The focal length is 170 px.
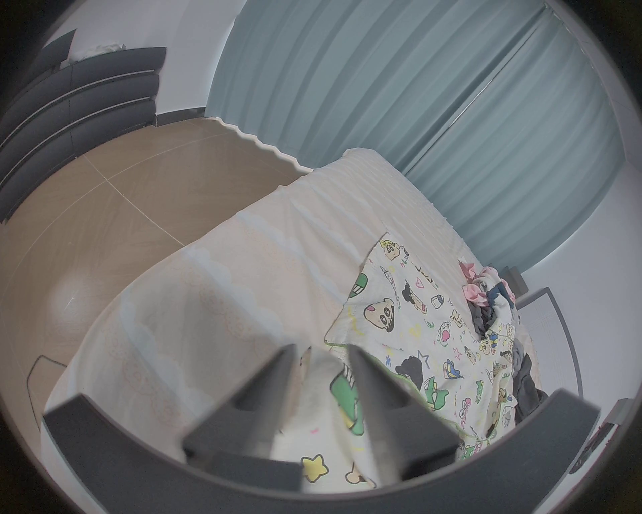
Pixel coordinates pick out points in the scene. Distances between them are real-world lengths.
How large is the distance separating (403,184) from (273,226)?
799mm

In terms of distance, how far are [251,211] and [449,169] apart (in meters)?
1.306

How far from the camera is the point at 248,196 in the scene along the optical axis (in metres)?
0.809

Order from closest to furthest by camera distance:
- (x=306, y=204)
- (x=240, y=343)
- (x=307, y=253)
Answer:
(x=240, y=343) < (x=307, y=253) < (x=306, y=204)

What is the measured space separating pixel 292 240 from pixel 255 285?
7.1cm

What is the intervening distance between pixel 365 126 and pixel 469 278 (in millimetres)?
1040

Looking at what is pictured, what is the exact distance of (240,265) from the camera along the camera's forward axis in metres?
0.146

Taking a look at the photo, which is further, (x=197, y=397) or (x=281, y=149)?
(x=281, y=149)

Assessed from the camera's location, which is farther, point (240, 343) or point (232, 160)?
point (232, 160)

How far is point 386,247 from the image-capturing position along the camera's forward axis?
0.292 m

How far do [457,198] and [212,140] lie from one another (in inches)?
70.34

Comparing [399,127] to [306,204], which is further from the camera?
[399,127]

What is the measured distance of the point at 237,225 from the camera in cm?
17.3

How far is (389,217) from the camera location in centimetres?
38.4

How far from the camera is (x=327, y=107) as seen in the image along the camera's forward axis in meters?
0.914

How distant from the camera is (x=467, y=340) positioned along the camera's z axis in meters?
0.270

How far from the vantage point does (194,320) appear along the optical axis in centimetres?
10.2

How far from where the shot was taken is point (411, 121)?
0.816 meters

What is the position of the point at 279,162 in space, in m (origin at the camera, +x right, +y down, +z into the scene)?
(-0.295, -0.694, 1.164)

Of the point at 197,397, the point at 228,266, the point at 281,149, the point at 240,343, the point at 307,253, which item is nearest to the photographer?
the point at 197,397

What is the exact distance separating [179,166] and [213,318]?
99.9cm

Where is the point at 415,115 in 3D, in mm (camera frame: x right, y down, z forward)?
(582, -856, 782)

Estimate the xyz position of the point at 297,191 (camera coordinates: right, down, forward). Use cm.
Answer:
(-3.6, -10.4, 26.7)
